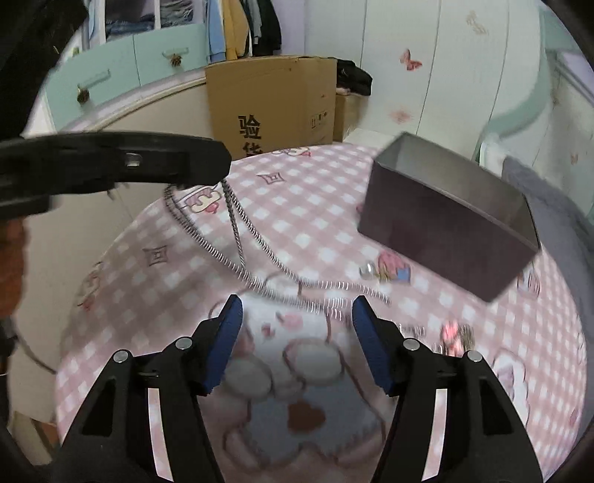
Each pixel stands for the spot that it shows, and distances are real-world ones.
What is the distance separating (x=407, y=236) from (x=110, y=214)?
88.3cm

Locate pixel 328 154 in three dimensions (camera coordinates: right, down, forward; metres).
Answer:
(0.043, -0.116, 0.285)

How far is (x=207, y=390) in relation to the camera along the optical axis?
6.2 centimetres

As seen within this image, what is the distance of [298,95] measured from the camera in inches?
24.37

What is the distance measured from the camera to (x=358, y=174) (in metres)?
0.252

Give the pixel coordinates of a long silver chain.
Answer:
[238, 238]

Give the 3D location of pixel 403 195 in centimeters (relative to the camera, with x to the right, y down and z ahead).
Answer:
(7.2, -3.1, 14.0)

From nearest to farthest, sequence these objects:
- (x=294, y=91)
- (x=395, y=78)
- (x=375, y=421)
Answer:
(x=375, y=421), (x=294, y=91), (x=395, y=78)

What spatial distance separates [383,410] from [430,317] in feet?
0.234

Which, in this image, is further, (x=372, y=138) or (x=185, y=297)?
(x=372, y=138)

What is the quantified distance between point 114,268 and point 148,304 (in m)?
0.062

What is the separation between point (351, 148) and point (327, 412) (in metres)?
0.310

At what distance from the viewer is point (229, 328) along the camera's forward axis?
0.097 meters

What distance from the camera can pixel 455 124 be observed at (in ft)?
3.039

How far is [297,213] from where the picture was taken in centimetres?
20.4

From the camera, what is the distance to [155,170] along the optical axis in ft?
0.202

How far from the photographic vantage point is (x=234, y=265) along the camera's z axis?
0.165m

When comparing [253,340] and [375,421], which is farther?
[253,340]
